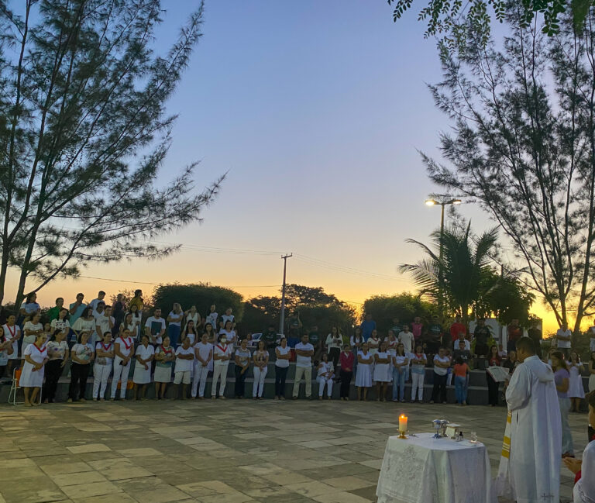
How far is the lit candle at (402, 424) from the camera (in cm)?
494.9
